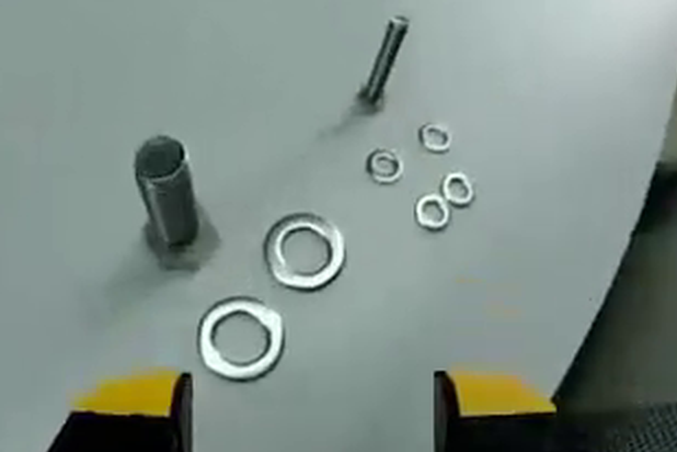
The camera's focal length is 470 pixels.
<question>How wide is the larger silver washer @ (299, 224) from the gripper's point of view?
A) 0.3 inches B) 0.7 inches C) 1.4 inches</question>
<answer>C</answer>
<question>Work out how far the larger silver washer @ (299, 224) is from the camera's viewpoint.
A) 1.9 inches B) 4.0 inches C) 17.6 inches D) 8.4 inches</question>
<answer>D</answer>
